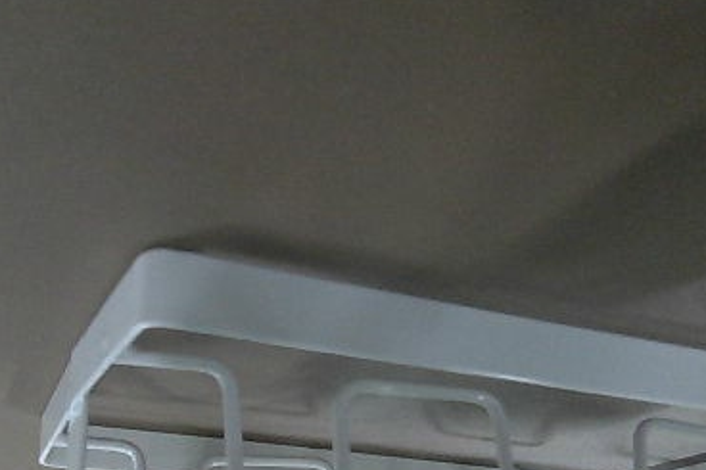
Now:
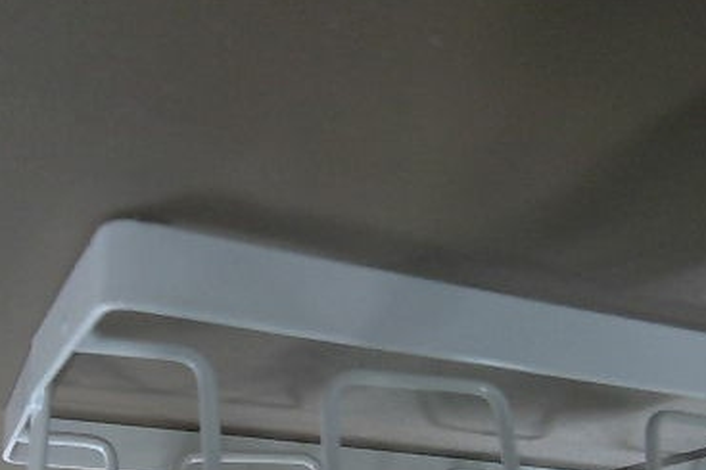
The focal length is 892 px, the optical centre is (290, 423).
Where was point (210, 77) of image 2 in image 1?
[241, 132]
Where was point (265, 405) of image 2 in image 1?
[283, 413]
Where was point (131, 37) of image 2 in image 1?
[176, 100]
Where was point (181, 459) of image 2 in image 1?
[203, 463]
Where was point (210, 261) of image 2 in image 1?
[237, 284]
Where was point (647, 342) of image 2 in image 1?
[633, 355]
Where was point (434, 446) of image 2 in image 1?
[442, 452]
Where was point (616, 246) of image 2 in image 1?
[600, 270]
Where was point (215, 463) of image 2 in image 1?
[238, 466]
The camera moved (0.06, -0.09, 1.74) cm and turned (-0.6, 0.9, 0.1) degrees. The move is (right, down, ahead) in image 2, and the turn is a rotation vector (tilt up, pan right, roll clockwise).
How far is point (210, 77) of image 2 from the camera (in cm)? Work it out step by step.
Match in image 1: (241, 132)
Lens distortion: small
Corrected for the turn = (241, 132) rotated by (0.6, -0.9, -0.1) degrees = (226, 121)
Disparity in y = 121 - 77 = 44 px
Pixels from centre = 121 - 423 = -302 px
Depth = (focal length * move down - pixels from centre * move ahead) / disparity = (892 * (-0.09) - (-302) * 1.74) / 44 = (-80.28 - (-525.48)) / 44 = 445.2 / 44 = 10.1 cm
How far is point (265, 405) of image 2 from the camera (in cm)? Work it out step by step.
Match in image 1: (283, 413)
Lens distortion: small
Corrected for the turn = (283, 413) rotated by (0.6, -0.9, -0.1) degrees = (269, 404)
Disparity in x = 269 - 265 = 4 px, too small to triangulate
Depth by eye ≈ 24.0 cm
